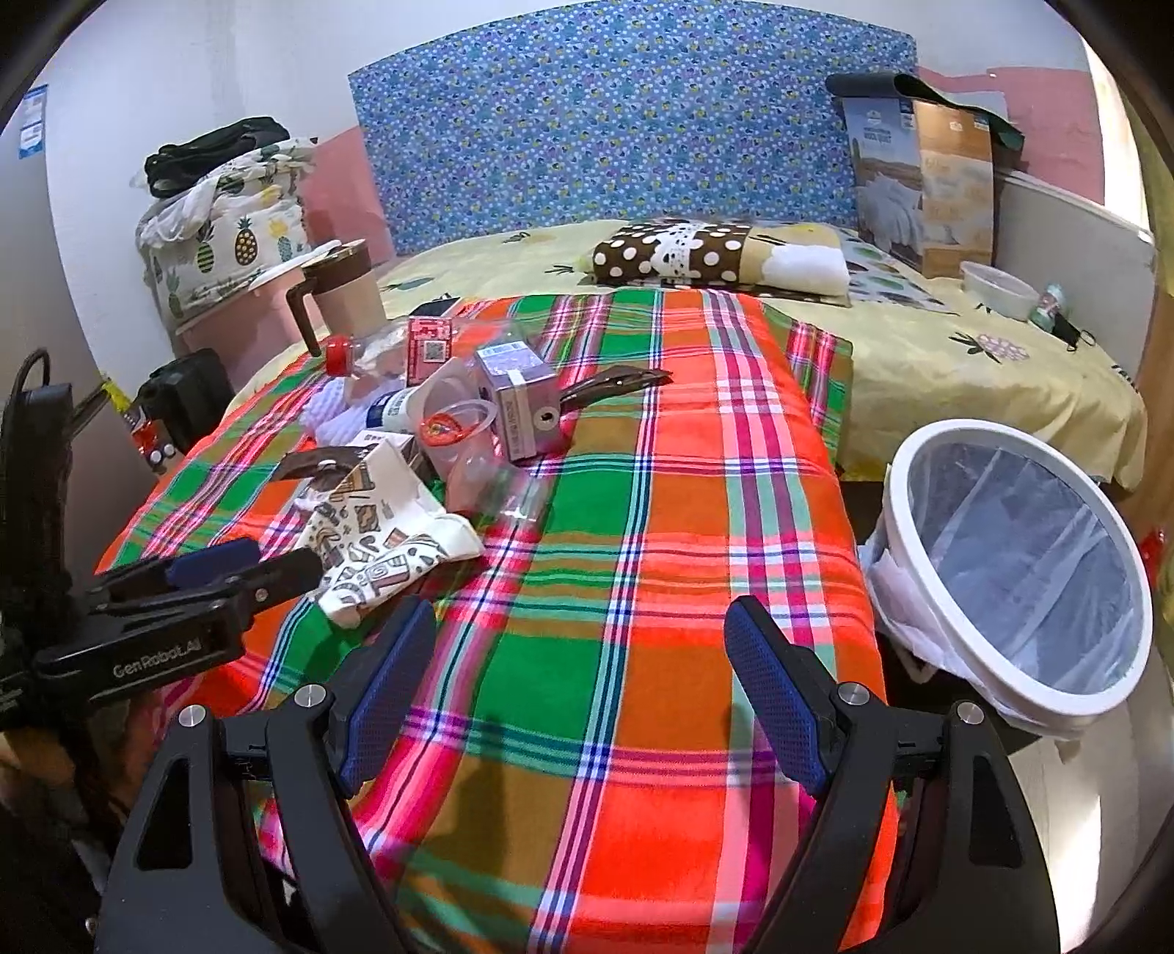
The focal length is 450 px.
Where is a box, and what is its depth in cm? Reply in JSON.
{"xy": [519, 382], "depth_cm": 24.2}
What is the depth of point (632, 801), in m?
0.123
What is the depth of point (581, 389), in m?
0.310
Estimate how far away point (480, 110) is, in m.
1.046
